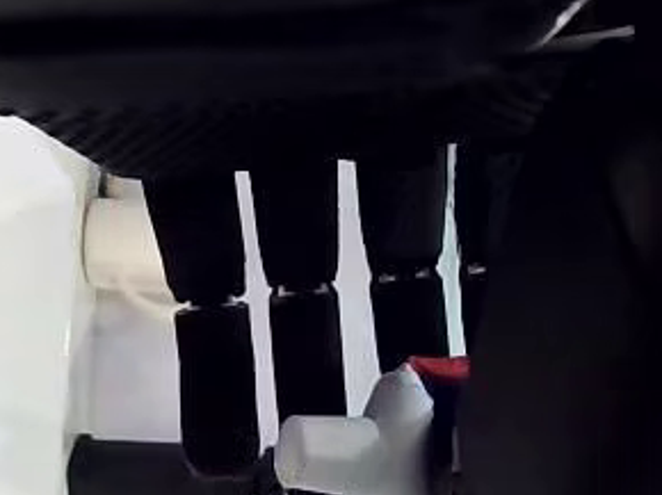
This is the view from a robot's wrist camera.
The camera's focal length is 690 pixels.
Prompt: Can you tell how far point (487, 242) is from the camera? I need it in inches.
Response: about 4.9 inches

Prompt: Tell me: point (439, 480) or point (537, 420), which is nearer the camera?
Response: point (537, 420)

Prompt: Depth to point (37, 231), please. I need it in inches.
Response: about 20.4 inches

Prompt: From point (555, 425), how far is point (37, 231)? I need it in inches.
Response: about 20.3 inches

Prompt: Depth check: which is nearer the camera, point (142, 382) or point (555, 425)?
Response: point (555, 425)

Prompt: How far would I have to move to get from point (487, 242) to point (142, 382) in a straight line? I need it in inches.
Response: about 21.2 inches

